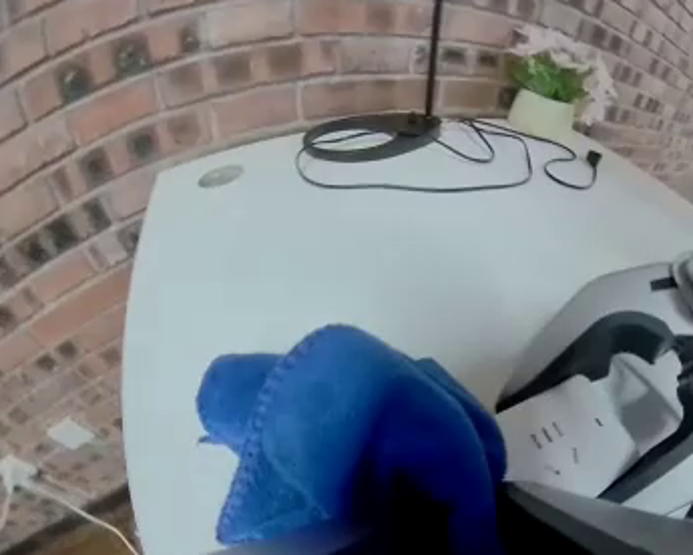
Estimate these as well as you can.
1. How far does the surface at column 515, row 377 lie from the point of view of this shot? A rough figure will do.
Around 0.12 metres
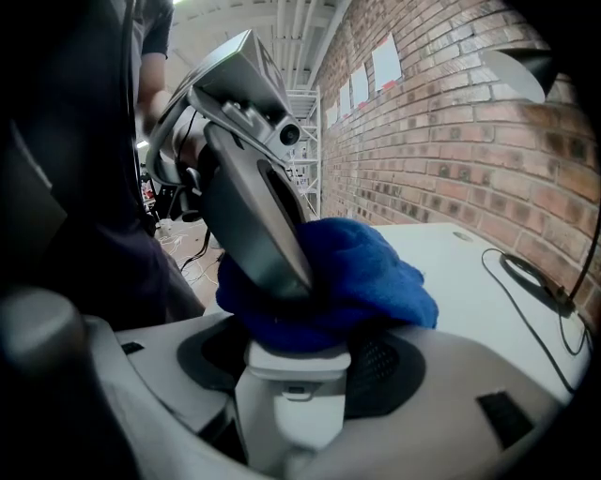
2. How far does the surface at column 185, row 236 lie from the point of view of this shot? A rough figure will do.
Around 2.06 metres
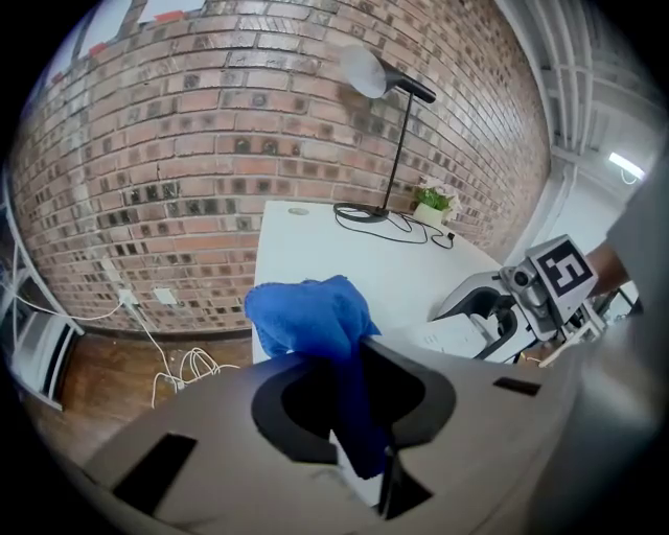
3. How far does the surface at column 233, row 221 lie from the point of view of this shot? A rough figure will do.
Around 0.43 metres
